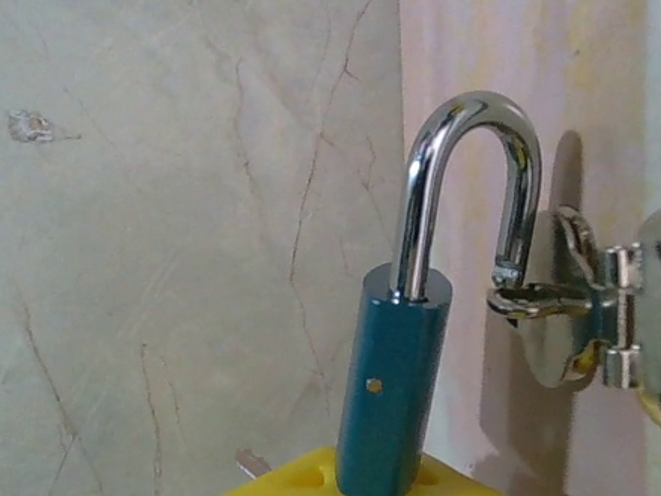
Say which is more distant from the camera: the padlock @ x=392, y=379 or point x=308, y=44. Point x=308, y=44, I'd say.
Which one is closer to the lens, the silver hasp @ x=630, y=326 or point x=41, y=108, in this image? The silver hasp @ x=630, y=326 is in front.
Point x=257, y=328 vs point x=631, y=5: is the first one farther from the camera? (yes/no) yes
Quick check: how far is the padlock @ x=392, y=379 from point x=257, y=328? ~6.0 cm
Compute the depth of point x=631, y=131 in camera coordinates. Somewhere near 6.1 cm.
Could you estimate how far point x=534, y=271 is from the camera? Maybe 7.6 cm.
